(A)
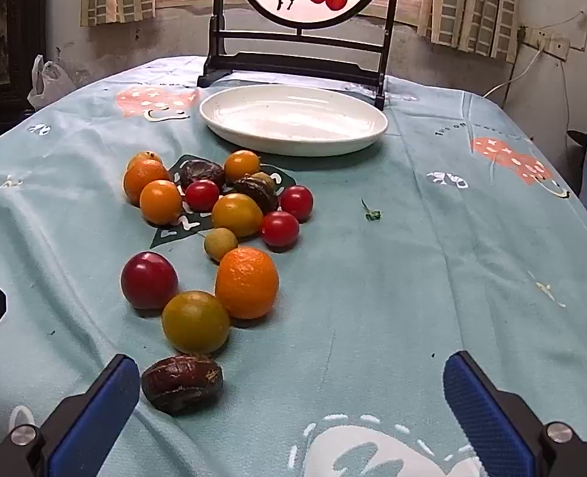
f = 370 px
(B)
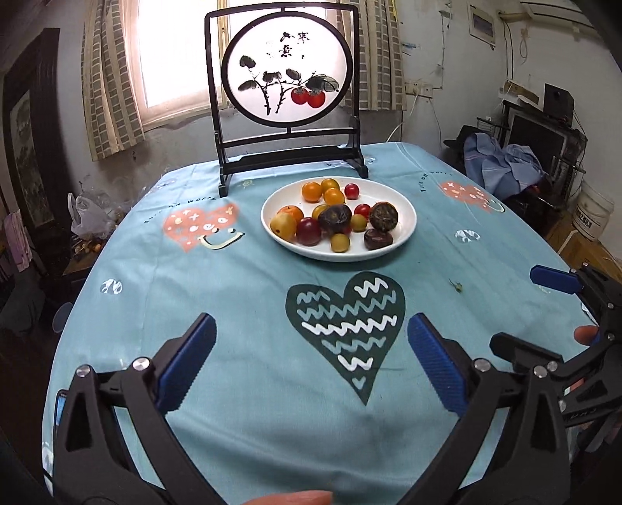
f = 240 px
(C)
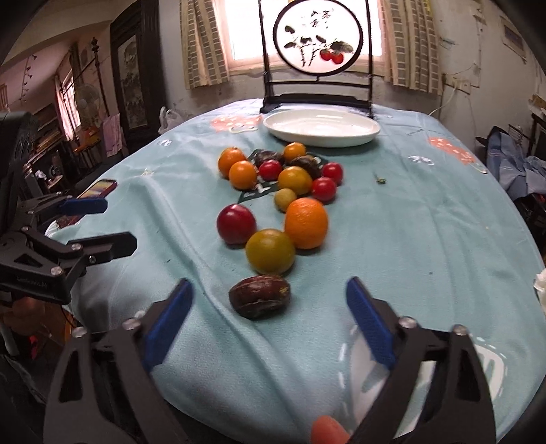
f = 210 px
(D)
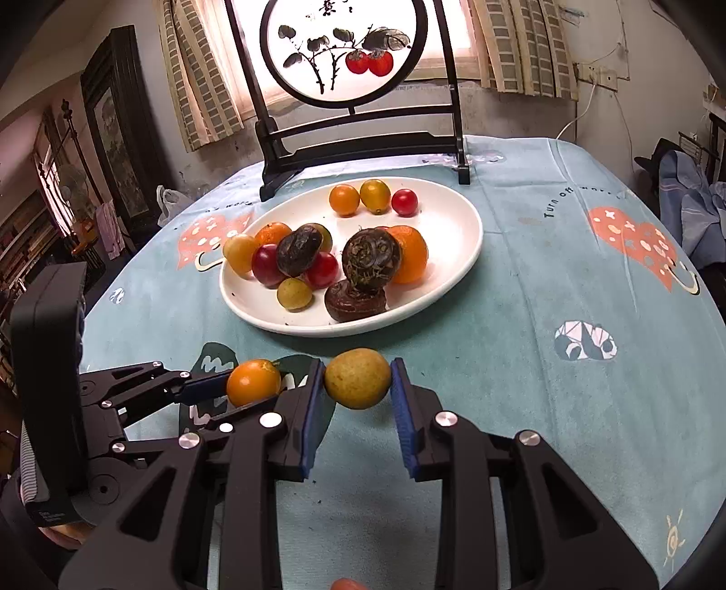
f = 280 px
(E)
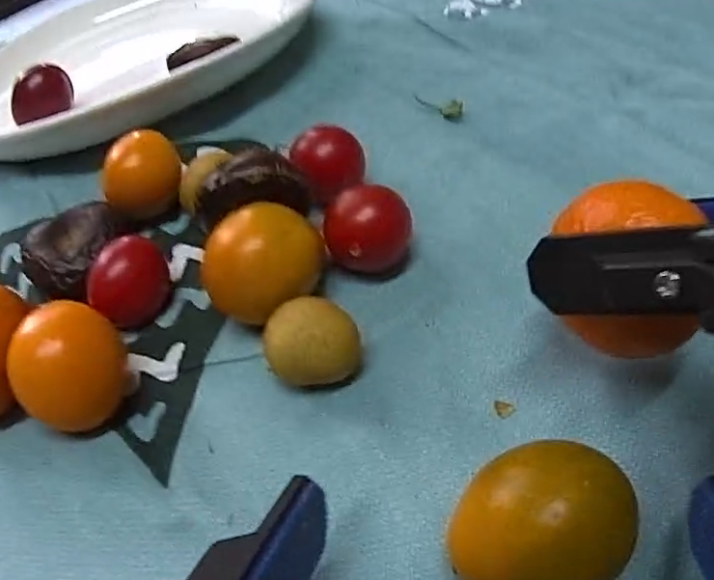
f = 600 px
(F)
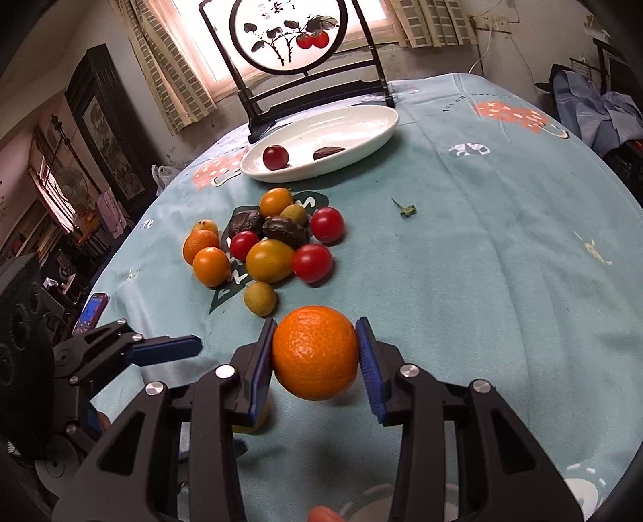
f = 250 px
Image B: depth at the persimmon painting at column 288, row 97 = 472 mm.
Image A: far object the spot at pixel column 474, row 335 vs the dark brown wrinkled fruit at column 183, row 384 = The spot at pixel column 474, row 335.
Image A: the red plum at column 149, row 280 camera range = 216 mm.
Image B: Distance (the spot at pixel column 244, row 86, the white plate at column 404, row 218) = 456 mm.
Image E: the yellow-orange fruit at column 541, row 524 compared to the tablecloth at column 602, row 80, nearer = The yellow-orange fruit.
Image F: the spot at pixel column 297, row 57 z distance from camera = 425 mm.
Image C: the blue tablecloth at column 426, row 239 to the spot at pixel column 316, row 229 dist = 124 mm.
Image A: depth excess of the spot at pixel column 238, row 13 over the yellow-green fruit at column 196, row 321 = 969 mm.
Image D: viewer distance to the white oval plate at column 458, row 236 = 245 mm.
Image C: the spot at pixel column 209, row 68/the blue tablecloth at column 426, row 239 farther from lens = The spot at pixel column 209, row 68.
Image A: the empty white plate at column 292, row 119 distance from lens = 511 mm.
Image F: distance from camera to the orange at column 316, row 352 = 91 mm.
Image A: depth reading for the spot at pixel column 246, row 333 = 219 mm.
